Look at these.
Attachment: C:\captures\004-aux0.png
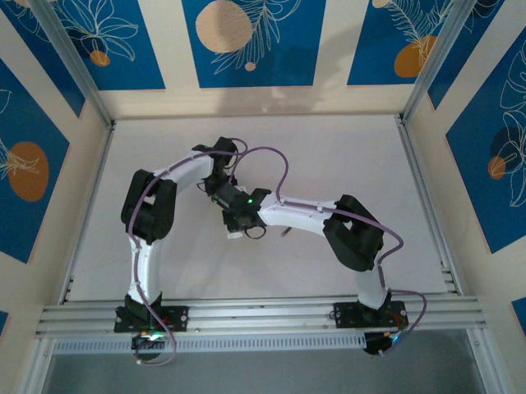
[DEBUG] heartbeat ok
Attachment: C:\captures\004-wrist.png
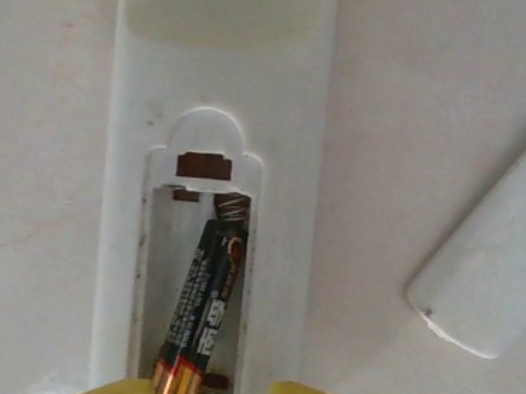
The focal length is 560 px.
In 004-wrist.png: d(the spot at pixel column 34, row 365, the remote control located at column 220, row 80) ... 9 centimeters.
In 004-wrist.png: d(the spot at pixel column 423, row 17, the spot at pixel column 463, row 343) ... 8 centimeters.
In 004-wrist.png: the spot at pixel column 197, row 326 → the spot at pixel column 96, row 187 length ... 5 centimeters.
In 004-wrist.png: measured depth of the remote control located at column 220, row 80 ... 12 centimeters.
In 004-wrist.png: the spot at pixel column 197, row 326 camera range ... 12 centimeters.
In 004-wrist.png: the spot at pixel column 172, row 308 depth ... 13 centimeters.
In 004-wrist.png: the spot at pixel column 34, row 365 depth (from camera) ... 14 centimeters.
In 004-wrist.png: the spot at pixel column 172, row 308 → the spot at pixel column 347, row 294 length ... 4 centimeters.
